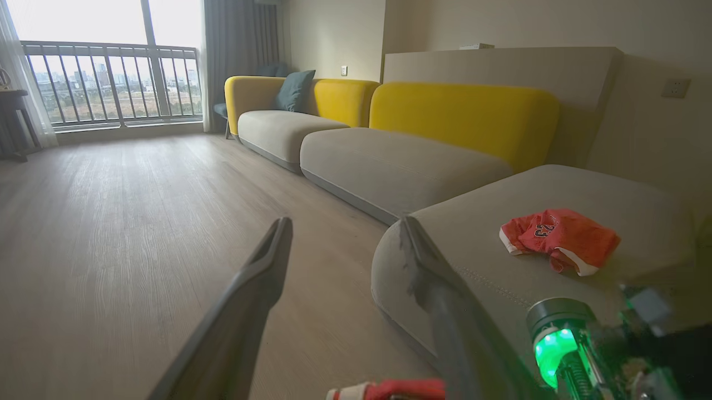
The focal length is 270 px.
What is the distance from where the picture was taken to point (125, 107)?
281.7 cm

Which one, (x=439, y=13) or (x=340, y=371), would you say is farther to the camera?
(x=439, y=13)

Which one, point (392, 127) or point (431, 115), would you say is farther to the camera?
point (392, 127)

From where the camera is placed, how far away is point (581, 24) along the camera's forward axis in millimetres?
1367

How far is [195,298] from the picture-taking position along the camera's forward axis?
84.9 centimetres

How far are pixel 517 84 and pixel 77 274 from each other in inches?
83.41

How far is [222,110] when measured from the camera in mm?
2937

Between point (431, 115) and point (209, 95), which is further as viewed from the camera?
point (209, 95)

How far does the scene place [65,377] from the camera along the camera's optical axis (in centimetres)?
59.1

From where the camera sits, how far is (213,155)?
2295 mm

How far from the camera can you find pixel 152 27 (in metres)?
2.766

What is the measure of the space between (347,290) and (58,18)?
353.5cm

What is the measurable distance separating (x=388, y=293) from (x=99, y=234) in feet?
4.183

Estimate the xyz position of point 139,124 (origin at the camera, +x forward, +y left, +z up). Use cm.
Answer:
(282.4, 226.7, 71.8)

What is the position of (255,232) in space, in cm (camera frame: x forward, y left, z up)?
(121.5, 44.0, -18.3)

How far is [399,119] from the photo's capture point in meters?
1.804

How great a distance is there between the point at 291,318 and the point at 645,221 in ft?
3.164

